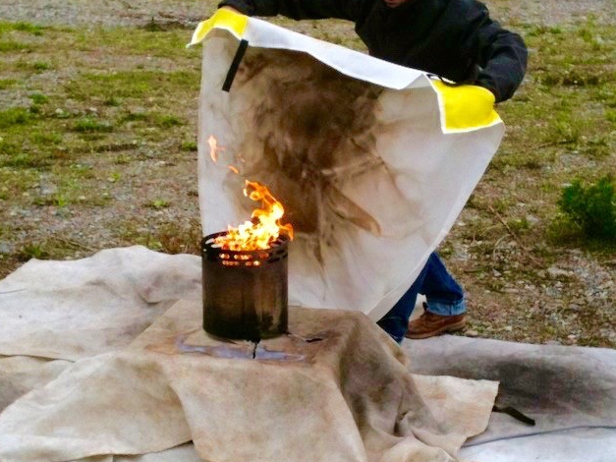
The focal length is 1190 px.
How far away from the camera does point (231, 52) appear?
4757mm

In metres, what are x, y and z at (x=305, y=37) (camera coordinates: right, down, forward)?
(-0.01, -0.75, 4.62)

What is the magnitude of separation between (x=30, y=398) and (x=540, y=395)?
2.00 m

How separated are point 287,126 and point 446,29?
2.46 ft

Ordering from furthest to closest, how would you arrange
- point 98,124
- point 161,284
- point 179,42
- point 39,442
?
point 179,42, point 98,124, point 161,284, point 39,442

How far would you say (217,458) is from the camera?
4085 mm

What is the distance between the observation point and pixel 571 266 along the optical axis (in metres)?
6.36

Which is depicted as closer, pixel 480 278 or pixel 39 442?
pixel 39 442

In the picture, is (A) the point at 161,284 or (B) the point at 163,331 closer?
(B) the point at 163,331

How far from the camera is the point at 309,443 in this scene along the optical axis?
4079 mm

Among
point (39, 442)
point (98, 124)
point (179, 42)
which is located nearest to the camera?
point (39, 442)

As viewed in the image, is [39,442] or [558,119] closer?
[39,442]

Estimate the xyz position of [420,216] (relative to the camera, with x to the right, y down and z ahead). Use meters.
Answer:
(0.43, -0.05, 4.55)

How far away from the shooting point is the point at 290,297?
499 cm

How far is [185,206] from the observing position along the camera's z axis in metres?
7.17

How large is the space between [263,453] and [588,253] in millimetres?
3069

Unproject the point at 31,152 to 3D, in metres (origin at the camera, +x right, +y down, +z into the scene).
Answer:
(-1.93, -0.55, 8.29)

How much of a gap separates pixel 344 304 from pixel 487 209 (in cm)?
267

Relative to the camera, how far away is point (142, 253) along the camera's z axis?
5.99 meters

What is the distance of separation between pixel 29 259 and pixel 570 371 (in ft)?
9.34

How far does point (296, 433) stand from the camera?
13.5 feet

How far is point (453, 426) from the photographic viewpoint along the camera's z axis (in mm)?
4424

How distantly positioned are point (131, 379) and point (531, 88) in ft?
24.4
